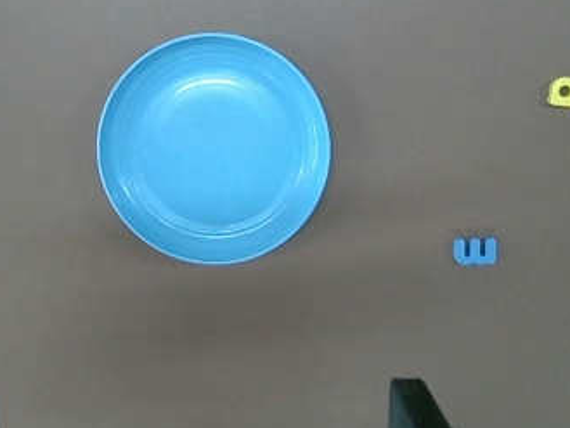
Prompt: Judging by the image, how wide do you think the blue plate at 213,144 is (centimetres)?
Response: about 19.7 cm

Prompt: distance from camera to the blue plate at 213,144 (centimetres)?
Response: about 58.6 cm

